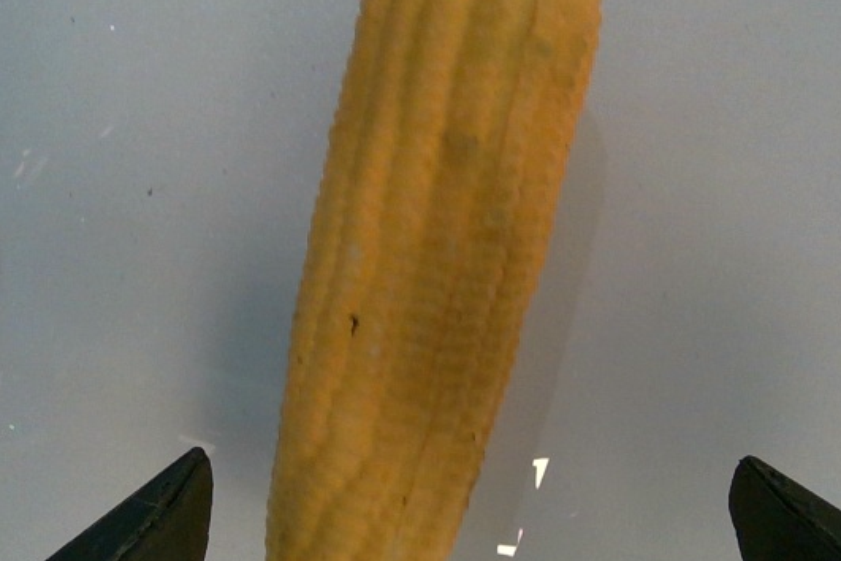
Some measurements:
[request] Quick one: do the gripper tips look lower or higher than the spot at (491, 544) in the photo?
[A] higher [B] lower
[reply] A
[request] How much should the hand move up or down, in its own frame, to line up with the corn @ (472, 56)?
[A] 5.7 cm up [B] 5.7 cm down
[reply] A
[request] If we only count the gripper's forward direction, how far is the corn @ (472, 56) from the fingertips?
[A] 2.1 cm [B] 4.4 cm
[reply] B
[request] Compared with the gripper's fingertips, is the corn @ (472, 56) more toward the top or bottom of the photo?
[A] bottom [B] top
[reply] B
